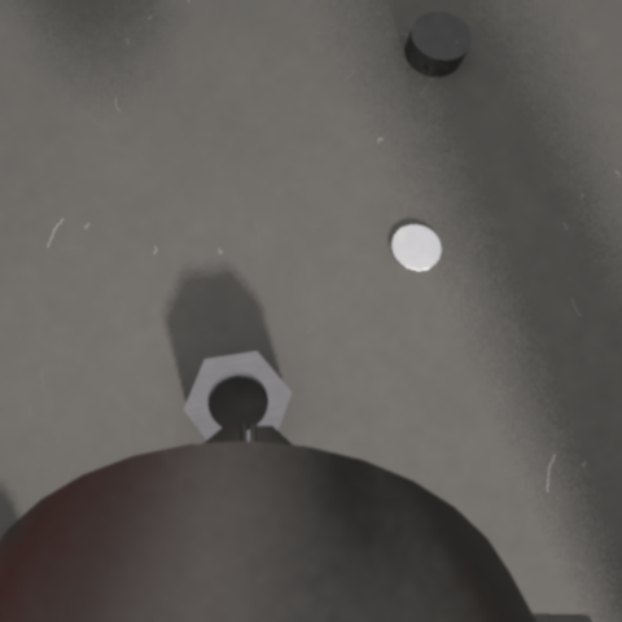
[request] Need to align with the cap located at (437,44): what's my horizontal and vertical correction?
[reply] Right: 10 cm, up: 11 cm.
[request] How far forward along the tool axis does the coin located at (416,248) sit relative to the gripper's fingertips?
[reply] Roughly 13 cm.
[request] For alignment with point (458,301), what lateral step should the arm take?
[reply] Right: 10 cm.
